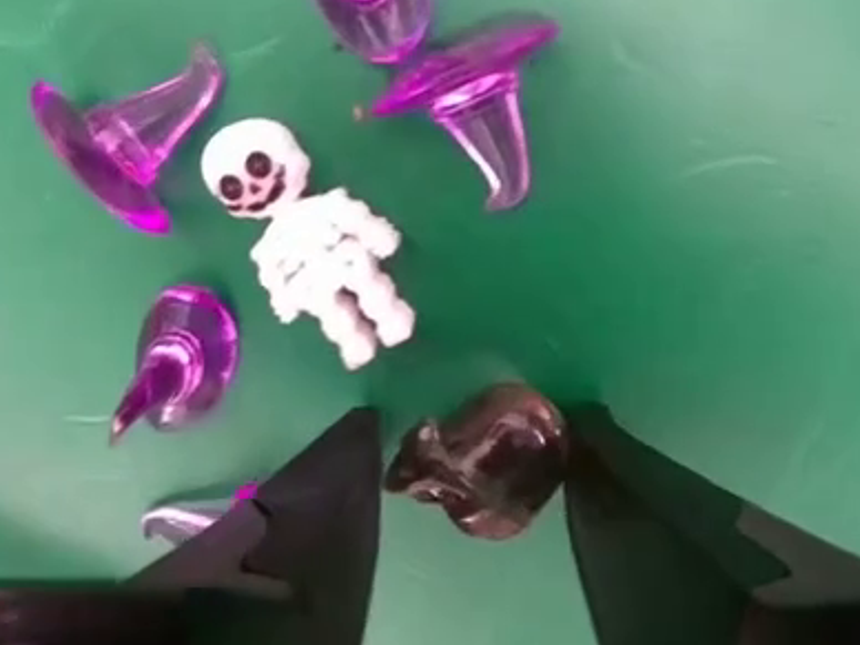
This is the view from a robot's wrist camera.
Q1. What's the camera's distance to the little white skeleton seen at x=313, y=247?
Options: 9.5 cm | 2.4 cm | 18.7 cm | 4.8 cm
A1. 9.5 cm

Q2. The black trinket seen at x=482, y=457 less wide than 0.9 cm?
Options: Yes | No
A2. No

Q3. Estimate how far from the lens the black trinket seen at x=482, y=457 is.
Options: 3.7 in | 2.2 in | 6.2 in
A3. 3.7 in

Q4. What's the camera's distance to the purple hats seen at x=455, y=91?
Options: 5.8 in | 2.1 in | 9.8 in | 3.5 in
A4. 3.5 in

